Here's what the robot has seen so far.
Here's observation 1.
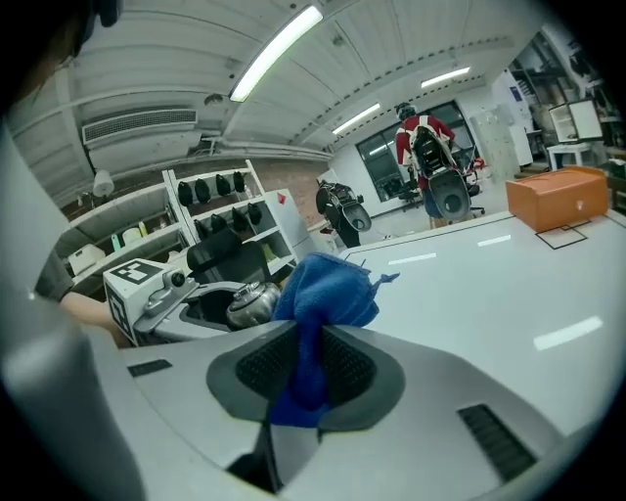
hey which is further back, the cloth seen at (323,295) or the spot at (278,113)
spot at (278,113)
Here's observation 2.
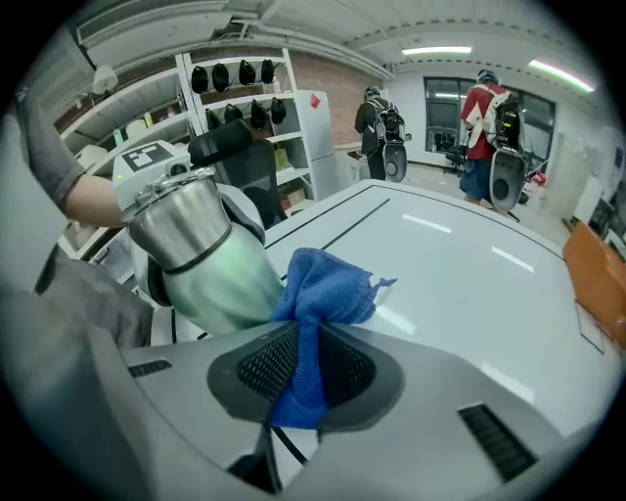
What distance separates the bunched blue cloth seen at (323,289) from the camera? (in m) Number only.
0.10
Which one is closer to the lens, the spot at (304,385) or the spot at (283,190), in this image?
spot at (304,385)
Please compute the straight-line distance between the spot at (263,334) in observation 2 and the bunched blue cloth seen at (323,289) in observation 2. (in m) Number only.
0.05
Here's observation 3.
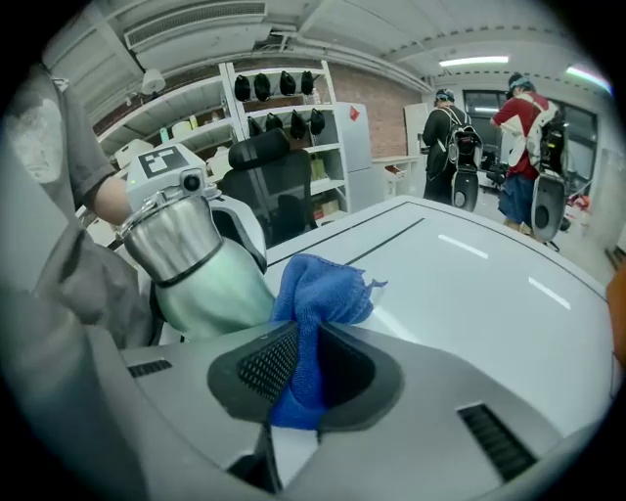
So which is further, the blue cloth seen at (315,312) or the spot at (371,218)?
spot at (371,218)
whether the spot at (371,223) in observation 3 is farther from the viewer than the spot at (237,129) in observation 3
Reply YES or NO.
NO
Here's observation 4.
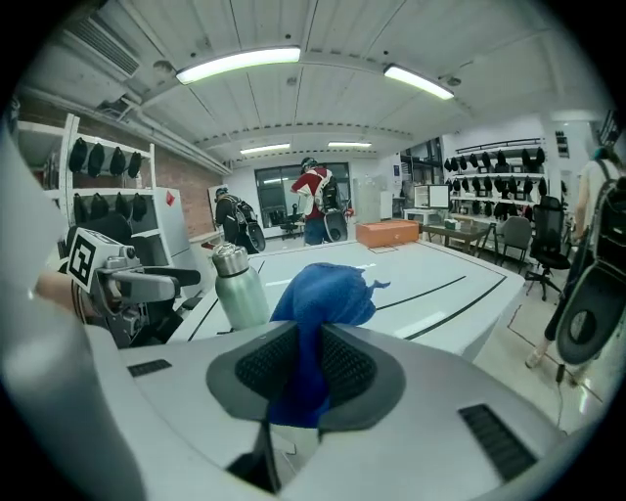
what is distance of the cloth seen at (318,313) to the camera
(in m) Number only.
0.10
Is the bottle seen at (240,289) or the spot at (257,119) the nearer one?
bottle seen at (240,289)
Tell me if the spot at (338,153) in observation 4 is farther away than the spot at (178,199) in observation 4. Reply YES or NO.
YES
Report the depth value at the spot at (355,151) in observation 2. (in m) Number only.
2.16
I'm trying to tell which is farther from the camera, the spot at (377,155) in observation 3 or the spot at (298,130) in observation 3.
spot at (377,155) in observation 3
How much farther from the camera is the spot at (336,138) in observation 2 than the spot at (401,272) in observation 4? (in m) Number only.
2.08
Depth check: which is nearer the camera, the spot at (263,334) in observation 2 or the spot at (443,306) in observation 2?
spot at (263,334) in observation 2
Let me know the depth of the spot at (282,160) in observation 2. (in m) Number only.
1.51
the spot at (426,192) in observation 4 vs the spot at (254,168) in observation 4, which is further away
spot at (254,168) in observation 4
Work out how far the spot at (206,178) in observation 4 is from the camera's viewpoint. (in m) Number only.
3.36
